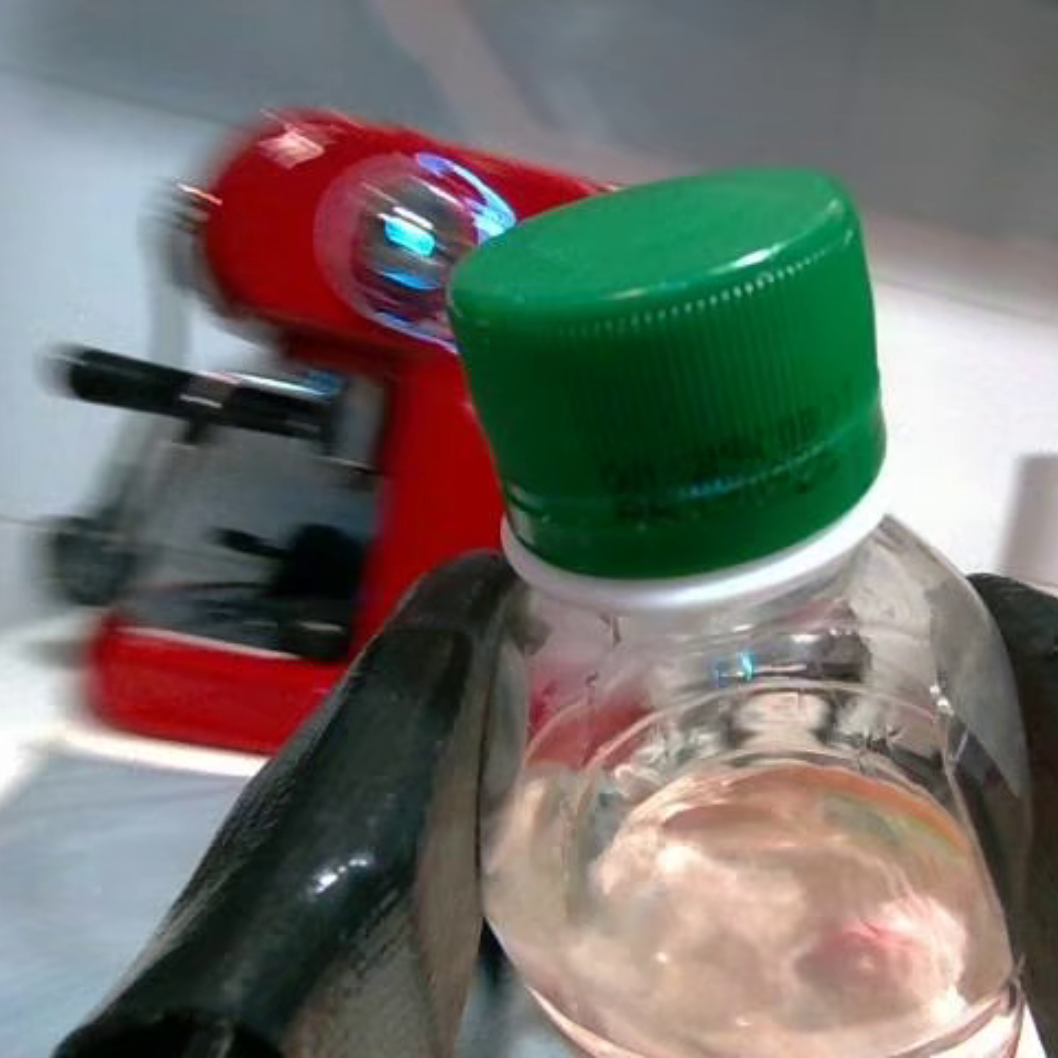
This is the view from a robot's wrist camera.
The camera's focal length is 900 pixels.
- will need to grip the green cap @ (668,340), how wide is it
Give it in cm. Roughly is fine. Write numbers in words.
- three centimetres
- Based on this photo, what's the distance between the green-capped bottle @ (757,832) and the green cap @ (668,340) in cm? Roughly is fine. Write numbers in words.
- five centimetres
